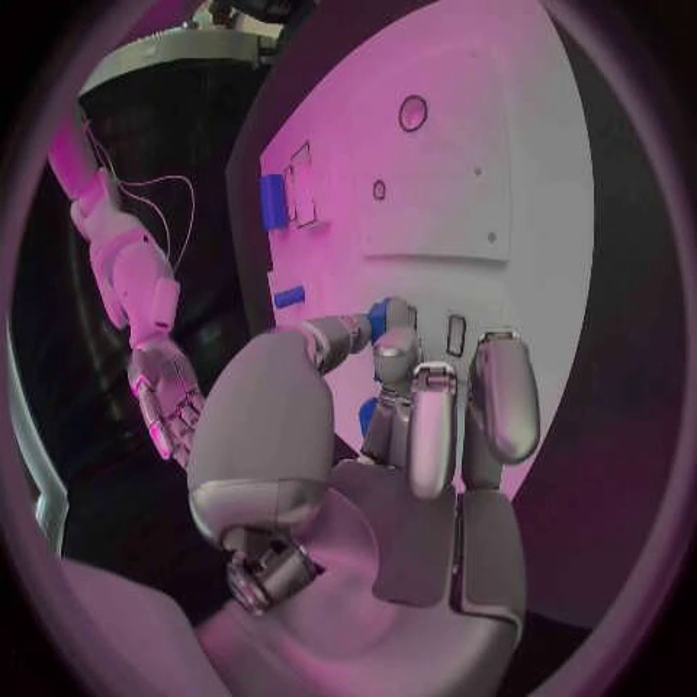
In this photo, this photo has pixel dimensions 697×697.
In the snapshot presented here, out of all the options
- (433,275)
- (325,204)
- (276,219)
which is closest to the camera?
(433,275)

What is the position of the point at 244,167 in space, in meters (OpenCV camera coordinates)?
(-0.227, -0.313, 0.322)

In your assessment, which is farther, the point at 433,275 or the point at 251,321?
the point at 251,321

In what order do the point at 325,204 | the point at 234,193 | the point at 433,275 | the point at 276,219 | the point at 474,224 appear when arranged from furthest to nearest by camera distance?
1. the point at 234,193
2. the point at 276,219
3. the point at 325,204
4. the point at 433,275
5. the point at 474,224

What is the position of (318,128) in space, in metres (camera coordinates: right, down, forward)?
(-0.032, -0.177, 0.149)

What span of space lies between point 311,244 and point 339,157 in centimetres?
8.7

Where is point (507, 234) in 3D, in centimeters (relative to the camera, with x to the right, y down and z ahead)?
(8.6, -5.1, 8.2)

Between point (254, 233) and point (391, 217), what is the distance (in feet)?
1.057

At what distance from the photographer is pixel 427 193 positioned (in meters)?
0.106

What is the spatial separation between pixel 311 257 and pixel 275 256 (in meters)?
0.105

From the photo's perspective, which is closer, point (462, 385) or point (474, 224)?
point (474, 224)

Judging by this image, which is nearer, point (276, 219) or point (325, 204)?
point (325, 204)

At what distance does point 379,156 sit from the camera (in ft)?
0.392

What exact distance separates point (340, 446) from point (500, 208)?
329mm

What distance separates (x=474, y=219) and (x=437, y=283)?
0.137ft

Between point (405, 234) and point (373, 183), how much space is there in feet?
0.140

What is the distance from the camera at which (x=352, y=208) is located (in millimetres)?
157

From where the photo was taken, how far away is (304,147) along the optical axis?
15.8 cm

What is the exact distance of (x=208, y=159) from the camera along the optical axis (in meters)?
0.389

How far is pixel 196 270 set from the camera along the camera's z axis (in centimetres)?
48.3

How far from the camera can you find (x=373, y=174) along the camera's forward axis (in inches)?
5.05

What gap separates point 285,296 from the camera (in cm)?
22.1

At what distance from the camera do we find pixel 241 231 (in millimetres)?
401
